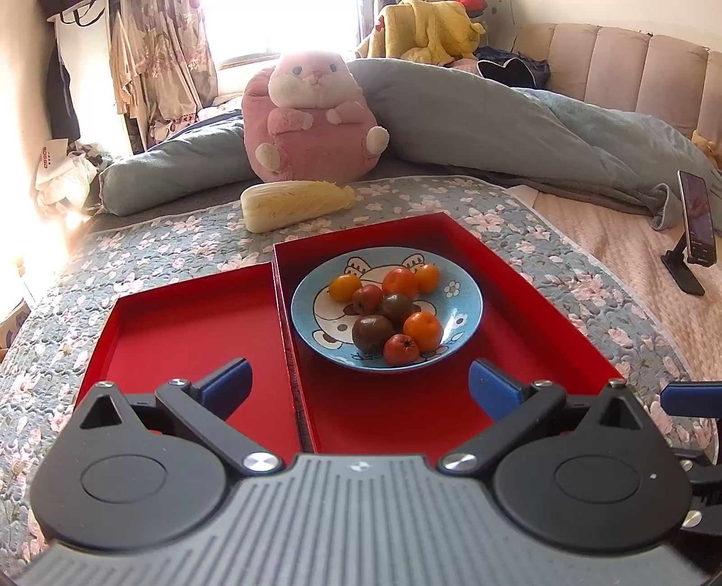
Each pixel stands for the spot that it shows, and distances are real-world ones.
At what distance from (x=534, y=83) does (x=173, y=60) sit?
2221 mm

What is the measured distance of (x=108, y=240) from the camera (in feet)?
1.989

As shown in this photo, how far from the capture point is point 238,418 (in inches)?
10.83

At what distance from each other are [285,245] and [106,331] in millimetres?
265

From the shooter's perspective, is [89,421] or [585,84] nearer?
[89,421]

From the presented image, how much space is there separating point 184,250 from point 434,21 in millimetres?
1699

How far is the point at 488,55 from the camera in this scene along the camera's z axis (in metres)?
1.414

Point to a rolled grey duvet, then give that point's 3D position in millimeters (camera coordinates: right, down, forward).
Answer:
[497,117], at (317, -388, 676)

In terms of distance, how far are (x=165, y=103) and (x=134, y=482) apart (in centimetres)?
252.0

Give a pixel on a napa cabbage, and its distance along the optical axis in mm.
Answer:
(296, 203), 551 mm

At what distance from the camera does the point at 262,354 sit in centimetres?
33.8

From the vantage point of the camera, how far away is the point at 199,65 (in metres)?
1.772

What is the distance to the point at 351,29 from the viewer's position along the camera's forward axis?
77.38 inches

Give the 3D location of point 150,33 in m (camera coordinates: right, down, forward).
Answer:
(-1.423, -1.690, 1.449)

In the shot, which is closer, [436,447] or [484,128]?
[436,447]

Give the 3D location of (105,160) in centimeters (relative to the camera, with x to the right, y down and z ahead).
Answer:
(-175.1, -84.3, 169.1)

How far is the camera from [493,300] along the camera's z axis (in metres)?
0.371

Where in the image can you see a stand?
(683,276)

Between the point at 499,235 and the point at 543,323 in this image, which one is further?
the point at 499,235

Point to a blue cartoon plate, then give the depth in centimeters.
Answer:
(465, 311), 35.0 centimeters

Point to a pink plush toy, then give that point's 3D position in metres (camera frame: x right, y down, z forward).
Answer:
[312, 117], at (-0.104, -0.347, 0.641)

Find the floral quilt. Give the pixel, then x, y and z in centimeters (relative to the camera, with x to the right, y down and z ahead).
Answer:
(181, 239), at (-34.6, -8.4, 57.8)

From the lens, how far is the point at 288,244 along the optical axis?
1.338 feet
